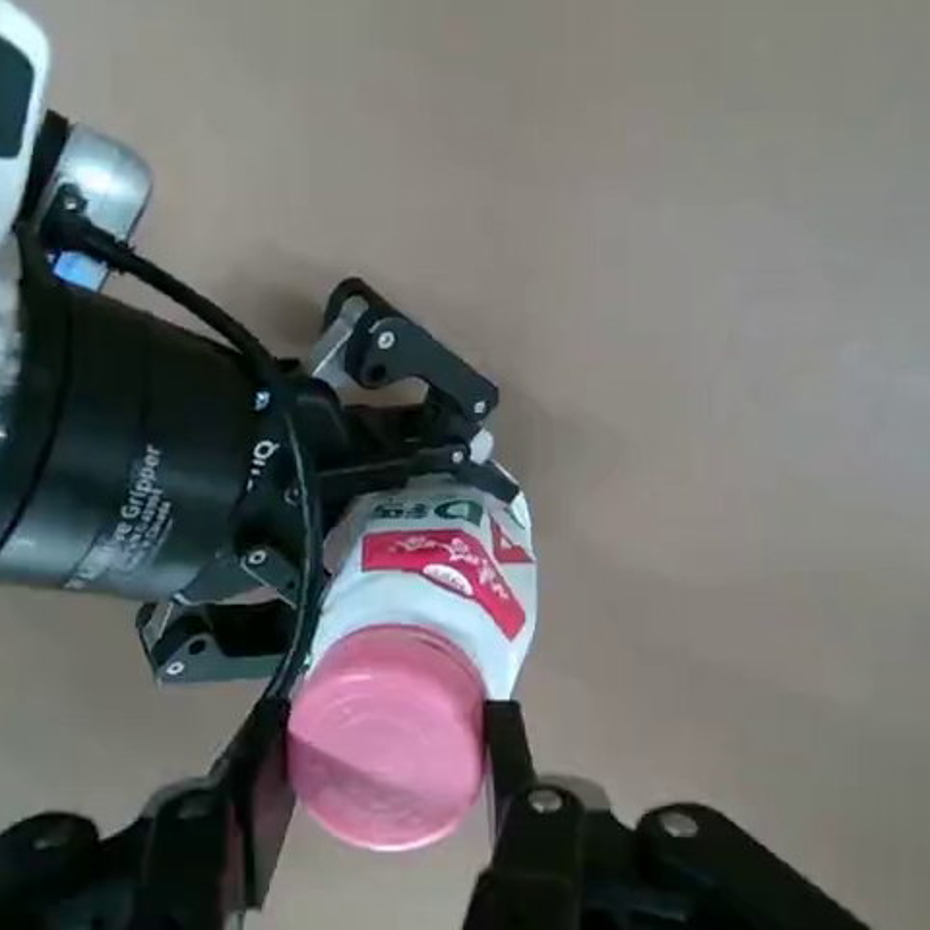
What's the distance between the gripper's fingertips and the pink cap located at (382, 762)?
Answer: Around 0.016 m
